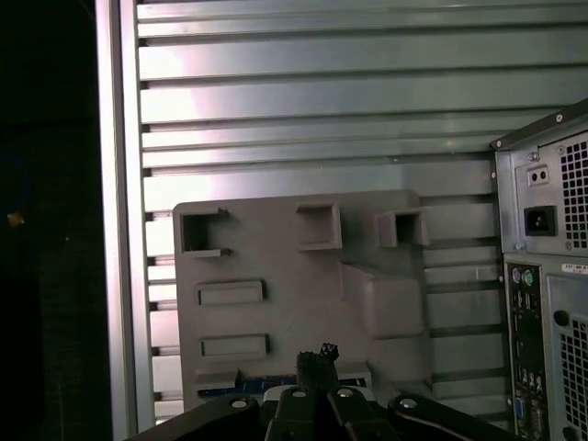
Query: What depth would a depth sensor at the camera report for the spot at (101, 280)?
Result: The spot at (101, 280) has a depth from the camera of 111.9 centimetres.
Query: For this image, determine the depth of the spot at (48, 91).
Result: The spot at (48, 91) lies at roughly 114.3 centimetres from the camera.
Query: Distance of the spot at (291, 176) from the lens?
Result: Measured from the camera, the spot at (291, 176) is 32.6 centimetres away.
Query: Pick the farther one: the spot at (573, 139) or the spot at (158, 266).
Result: Checking the spot at (573, 139) against the spot at (158, 266), the farther from the camera turns out to be the spot at (158, 266).
